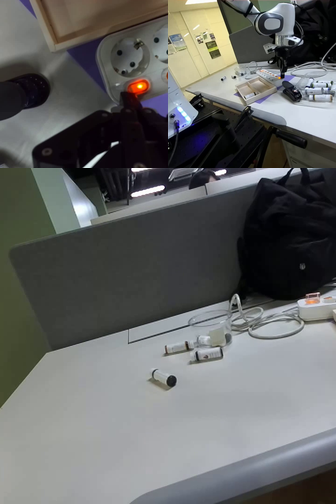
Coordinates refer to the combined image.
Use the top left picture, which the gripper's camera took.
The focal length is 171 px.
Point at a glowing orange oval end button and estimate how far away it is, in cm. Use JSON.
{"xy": [139, 85], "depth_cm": 17.1}
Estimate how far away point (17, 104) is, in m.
0.147
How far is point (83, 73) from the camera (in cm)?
20.5
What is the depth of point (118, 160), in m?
0.082
